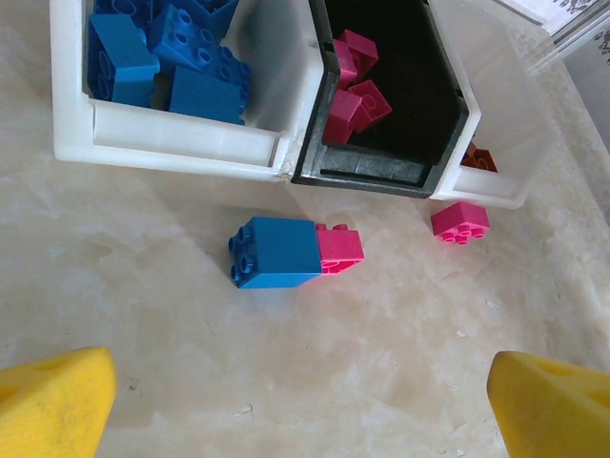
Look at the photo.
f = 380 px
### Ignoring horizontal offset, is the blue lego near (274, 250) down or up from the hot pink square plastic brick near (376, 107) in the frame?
Down.

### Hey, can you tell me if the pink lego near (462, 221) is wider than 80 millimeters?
No.

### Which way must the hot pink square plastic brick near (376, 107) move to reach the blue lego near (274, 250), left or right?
Left.

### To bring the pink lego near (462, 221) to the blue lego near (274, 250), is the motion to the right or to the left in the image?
Left.

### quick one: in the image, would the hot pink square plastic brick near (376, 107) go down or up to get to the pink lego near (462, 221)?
Down.

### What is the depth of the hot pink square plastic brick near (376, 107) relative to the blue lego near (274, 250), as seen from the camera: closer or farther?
Farther.

